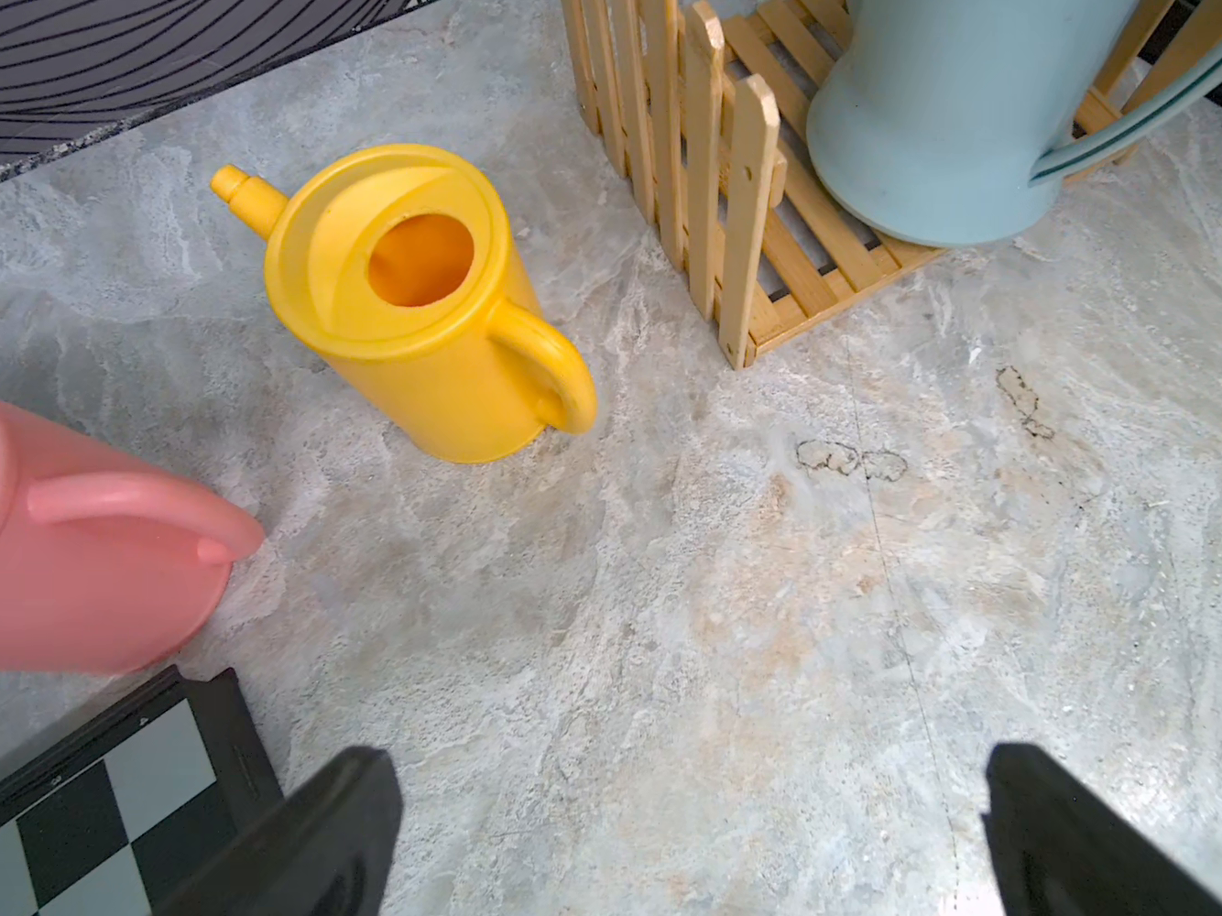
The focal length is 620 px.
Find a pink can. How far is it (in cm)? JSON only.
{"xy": [10, 551], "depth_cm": 21.2}
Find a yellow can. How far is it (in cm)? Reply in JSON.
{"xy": [429, 381], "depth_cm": 24.5}
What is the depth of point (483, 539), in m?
0.32
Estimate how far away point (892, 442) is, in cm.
33.3
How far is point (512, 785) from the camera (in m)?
0.28
